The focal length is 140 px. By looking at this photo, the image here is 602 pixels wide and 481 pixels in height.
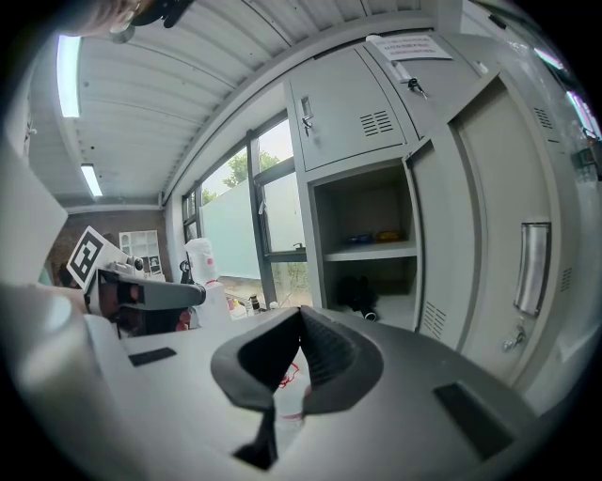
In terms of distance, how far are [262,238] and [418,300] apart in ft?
4.55

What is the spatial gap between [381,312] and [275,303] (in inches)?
50.74

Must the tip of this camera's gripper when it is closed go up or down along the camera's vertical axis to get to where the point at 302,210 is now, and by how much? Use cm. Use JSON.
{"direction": "up", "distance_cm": 12.6}

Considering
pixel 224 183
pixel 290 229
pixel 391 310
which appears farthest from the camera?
pixel 224 183

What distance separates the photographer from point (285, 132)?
1.28 metres

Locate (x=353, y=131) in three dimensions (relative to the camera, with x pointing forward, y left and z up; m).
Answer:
(0.287, -0.131, 0.263)

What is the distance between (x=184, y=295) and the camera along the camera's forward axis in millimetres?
130

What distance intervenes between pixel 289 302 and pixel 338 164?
1.46 meters

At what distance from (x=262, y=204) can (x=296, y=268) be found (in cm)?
74.2

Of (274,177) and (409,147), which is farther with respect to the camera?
(274,177)

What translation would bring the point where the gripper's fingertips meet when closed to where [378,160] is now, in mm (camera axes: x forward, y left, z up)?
(162, -183, 226)

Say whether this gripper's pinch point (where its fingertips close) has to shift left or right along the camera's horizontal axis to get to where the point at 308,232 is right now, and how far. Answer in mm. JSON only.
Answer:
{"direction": "right", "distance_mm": 31}

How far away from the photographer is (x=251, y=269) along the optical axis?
167.7 centimetres

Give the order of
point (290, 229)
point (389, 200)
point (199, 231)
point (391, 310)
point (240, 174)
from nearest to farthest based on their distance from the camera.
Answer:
point (391, 310)
point (389, 200)
point (290, 229)
point (240, 174)
point (199, 231)

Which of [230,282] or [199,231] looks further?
[199,231]

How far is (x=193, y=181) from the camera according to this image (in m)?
2.35

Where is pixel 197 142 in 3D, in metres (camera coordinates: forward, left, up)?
(1.460, 1.403, 1.306)

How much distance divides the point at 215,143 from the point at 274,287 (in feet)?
6.49

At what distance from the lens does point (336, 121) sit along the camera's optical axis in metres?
0.30

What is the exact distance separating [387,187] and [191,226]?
142.94 inches

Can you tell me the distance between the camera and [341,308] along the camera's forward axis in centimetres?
45.9

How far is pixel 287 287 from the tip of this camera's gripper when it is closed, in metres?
1.42

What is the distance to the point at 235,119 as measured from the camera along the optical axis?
46.83 inches

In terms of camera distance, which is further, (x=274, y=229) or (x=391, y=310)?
(x=274, y=229)

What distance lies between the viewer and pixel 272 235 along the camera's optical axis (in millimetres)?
1441

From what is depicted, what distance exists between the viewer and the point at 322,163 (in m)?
0.34

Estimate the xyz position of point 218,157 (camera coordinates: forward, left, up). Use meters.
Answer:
(1.828, 1.244, 1.236)
